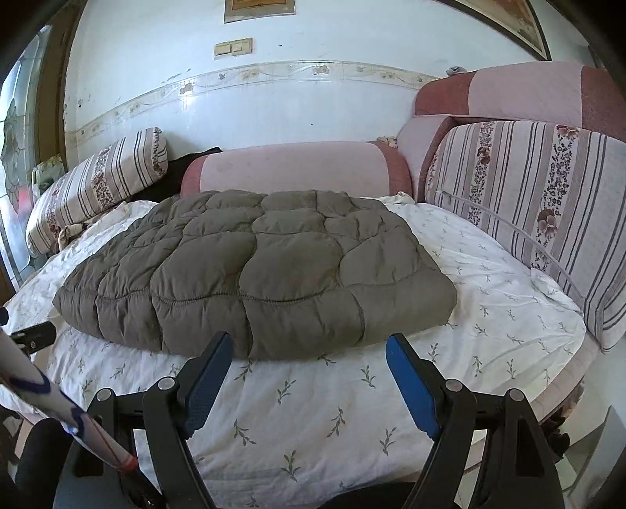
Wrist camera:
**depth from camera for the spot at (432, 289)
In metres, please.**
0.209

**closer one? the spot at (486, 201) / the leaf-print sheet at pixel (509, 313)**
leaf-print sheet at pixel (509, 313)

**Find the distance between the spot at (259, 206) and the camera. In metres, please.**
0.375

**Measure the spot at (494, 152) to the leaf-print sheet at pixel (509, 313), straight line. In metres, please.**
0.429

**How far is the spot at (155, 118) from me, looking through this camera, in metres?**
0.777

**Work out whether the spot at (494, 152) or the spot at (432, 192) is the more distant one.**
spot at (432, 192)

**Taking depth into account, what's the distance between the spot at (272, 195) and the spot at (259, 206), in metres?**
0.038

